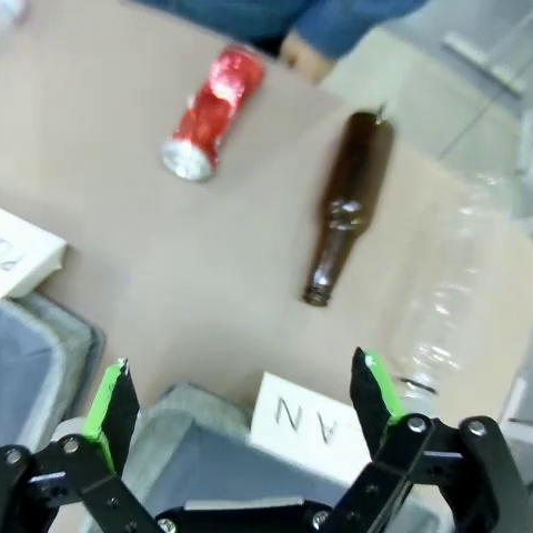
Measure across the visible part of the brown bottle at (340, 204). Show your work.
True size ≈ 4.7 cm
Edges: (323, 199), (372, 214)
Size in the image = sqrt((372 - 323)^2 + (214 - 199)^2) = 51 px
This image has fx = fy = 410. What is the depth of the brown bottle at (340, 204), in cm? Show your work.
Depth = focal length * true size / size in the image = 410 * 4.7 / 51 = 37.8 cm
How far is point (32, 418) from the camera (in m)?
0.324
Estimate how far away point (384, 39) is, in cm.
144.1
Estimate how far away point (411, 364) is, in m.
0.383
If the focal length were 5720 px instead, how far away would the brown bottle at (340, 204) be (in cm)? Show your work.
Depth = focal length * true size / size in the image = 5720 * 4.7 / 51 = 527.1 cm
